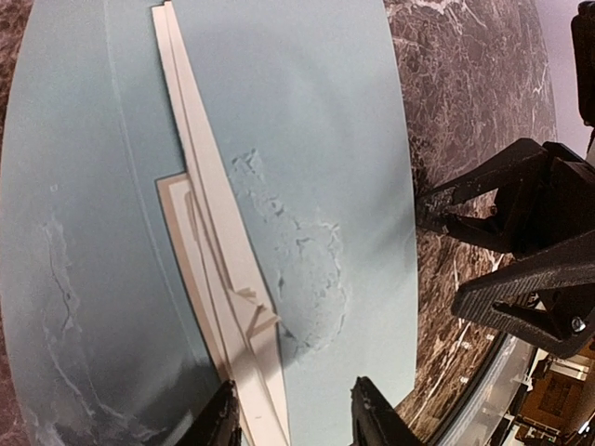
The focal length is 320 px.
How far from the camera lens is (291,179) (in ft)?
0.325

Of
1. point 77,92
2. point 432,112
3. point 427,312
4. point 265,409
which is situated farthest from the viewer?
point 427,312

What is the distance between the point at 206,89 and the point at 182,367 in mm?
81

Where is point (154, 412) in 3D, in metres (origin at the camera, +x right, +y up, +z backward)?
(-0.043, -0.060, -0.083)

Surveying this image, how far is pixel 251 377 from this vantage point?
0.333 ft

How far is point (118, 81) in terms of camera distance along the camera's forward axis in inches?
2.58

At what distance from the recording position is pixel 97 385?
0.237 feet

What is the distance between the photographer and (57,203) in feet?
0.204

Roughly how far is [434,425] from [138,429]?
0.882 ft

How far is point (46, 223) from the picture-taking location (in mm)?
61

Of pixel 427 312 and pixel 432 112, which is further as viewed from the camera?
pixel 427 312

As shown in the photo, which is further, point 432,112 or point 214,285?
point 432,112

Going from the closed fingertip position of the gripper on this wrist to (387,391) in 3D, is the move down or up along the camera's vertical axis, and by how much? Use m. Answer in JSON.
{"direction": "down", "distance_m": 0.042}

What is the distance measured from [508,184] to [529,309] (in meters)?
0.069

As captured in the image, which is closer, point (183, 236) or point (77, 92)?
point (77, 92)

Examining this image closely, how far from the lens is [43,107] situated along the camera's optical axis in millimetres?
56

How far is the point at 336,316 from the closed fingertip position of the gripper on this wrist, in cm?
3.8

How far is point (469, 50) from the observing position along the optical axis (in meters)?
0.169

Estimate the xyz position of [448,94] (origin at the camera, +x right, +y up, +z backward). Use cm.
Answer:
(8.9, 7.3, -15.5)

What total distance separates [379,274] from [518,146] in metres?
0.099

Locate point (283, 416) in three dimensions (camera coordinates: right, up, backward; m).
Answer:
(-0.003, -0.077, -0.113)

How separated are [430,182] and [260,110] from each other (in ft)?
0.336

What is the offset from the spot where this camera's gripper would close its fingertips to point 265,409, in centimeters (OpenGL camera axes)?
(-1.2, -1.6, -1.4)

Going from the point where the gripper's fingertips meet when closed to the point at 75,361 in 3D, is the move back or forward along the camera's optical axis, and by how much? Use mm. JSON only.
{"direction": "back", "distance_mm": 24}

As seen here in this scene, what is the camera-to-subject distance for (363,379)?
3.47 inches

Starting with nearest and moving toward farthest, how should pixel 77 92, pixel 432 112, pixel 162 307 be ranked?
pixel 77 92 → pixel 162 307 → pixel 432 112

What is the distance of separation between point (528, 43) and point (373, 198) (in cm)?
37.7
